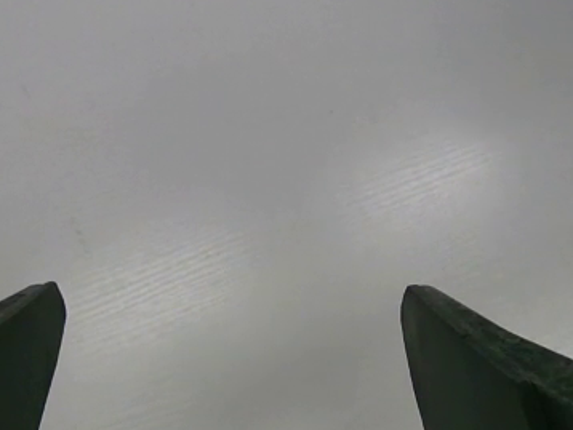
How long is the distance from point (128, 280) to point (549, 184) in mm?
292

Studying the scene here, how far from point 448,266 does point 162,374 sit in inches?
7.91

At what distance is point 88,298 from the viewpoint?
1.302 ft

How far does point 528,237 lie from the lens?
43.1 centimetres

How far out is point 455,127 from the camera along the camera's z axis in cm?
43.9

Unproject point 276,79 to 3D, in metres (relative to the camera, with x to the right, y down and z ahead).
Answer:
(-0.008, -0.093, 0.433)

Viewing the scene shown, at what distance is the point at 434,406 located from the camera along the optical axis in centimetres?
12.4

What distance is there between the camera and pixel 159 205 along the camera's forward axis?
41.1cm

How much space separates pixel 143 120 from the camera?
419 mm

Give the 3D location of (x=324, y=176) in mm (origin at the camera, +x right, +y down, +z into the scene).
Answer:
(25, -26, 424)

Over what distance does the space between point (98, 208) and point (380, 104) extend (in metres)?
0.203

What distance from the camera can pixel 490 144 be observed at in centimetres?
43.9

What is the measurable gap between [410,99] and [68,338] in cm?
27.9

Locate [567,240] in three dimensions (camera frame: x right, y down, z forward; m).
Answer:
(0.190, 0.018, 0.433)

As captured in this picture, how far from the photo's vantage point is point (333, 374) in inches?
15.89

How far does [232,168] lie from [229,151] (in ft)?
0.040

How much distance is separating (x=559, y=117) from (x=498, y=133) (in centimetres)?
4.6

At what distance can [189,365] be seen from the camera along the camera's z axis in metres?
0.396
